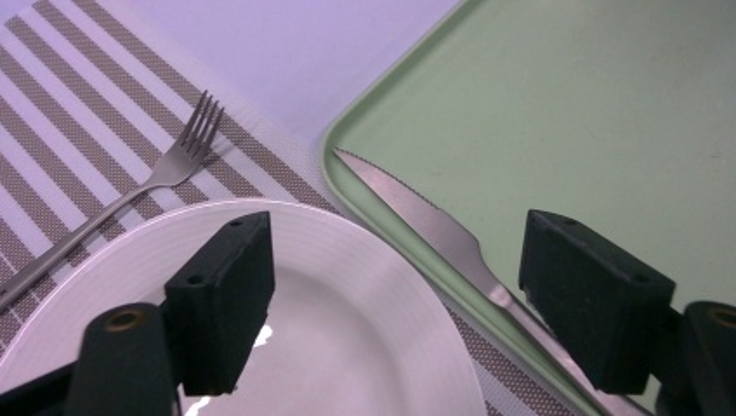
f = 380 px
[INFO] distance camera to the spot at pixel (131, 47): 11 inches
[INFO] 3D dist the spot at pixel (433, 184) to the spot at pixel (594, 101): 5 inches
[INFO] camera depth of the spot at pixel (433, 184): 9 inches
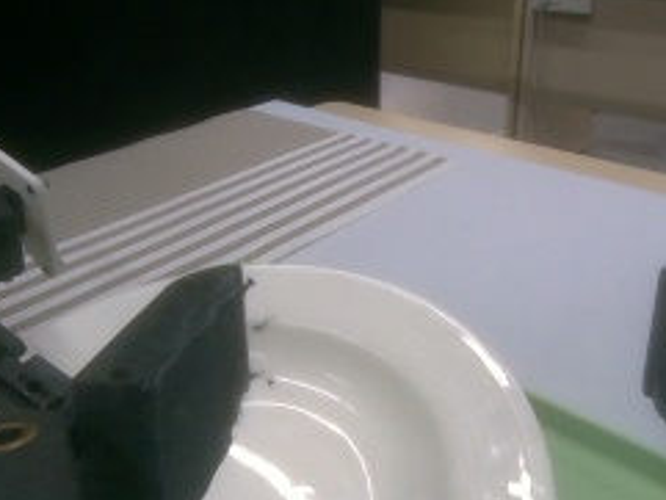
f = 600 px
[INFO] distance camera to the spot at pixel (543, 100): 66 inches
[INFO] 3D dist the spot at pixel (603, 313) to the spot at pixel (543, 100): 59 inches
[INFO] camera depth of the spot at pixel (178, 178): 22 inches
